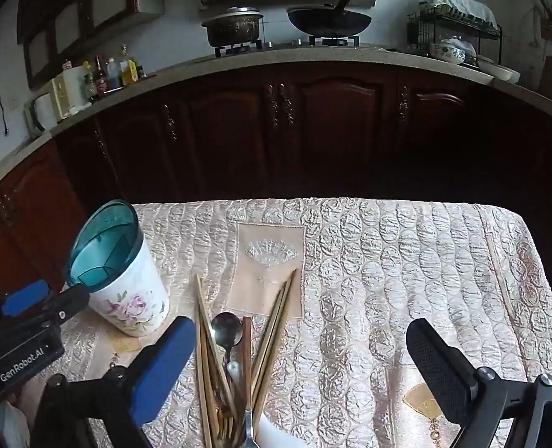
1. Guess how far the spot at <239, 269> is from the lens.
13.7 in
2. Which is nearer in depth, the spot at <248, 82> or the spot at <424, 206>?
the spot at <424, 206>
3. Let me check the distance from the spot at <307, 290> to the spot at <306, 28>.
38.8 in
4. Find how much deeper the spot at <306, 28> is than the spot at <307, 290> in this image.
18.6 in
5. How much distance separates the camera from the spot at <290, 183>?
39.0 in
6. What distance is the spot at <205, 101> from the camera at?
31.8 in
